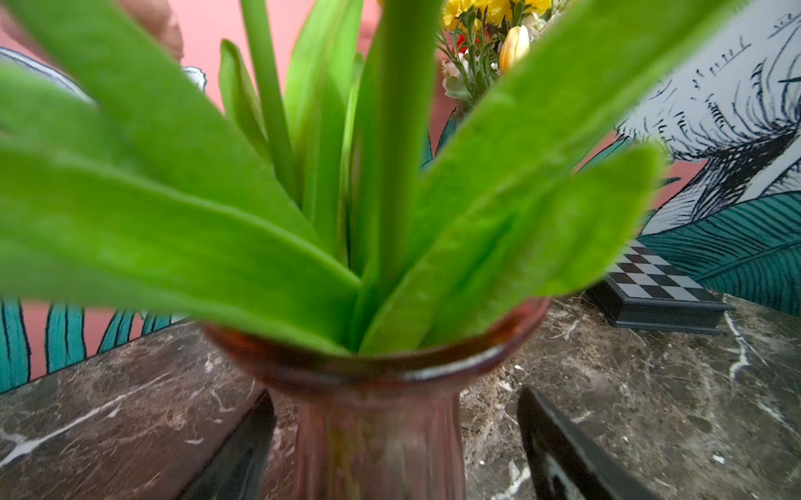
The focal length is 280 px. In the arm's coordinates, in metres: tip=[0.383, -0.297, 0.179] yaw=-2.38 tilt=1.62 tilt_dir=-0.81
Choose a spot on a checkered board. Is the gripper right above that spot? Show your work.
Checkered board: pixel (646, 296)
Where the gripper would land: below the picture
Error right in the picture ≈ 0.322 m
Error up in the picture ≈ 0.232 m
Picture right, in the arm's axes = (cos(yaw), sin(yaw)) = (cos(-2.38), sin(-2.38)) = (-0.724, -0.690)
Picture up, in the arm's axes = (-sin(yaw), cos(yaw)) = (0.690, -0.724)
Move = error right × picture right + error up × picture up = 0.322 × (-0.724, -0.690) + 0.232 × (0.690, -0.724) = (-0.073, -0.390) m
Target = tip + move = (0.383, -0.297) + (-0.073, -0.390) = (0.310, -0.687) m
Length of the move = √((-0.073)² + (-0.390)²) = 0.397 m
Lined up (within 0.02 m)? 0.397 ≥ 0.02, so no
